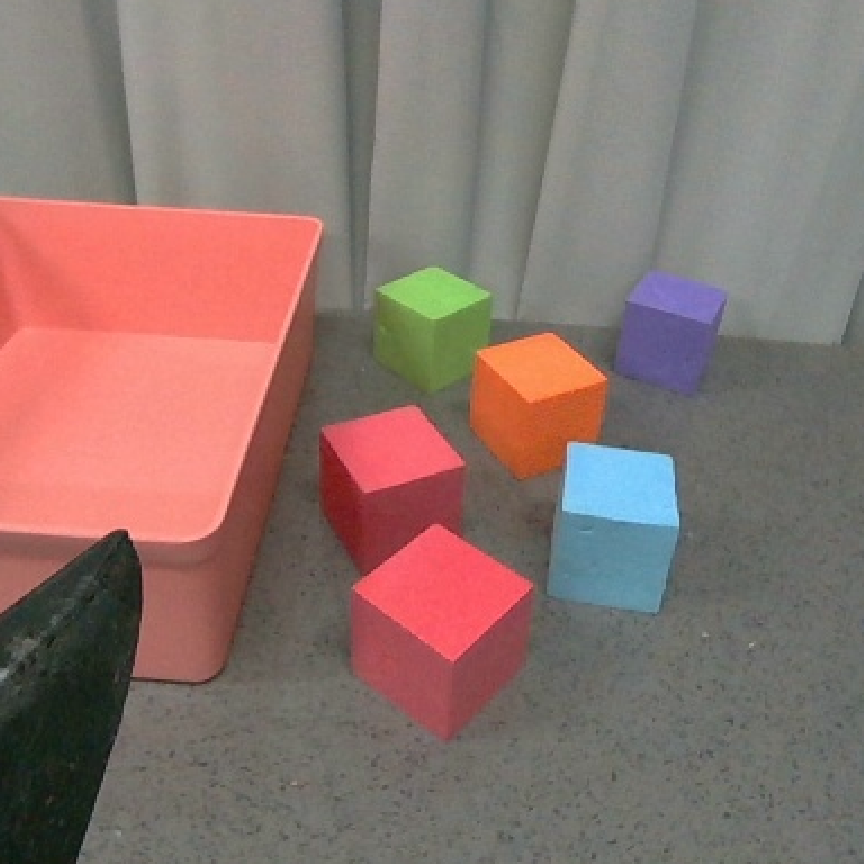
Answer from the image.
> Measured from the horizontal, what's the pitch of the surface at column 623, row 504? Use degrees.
4 degrees
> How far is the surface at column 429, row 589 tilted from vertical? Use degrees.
89 degrees
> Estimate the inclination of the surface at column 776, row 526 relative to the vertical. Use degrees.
90 degrees
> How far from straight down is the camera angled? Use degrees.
55 degrees
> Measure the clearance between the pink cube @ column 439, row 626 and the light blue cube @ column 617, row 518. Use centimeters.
5.0 cm
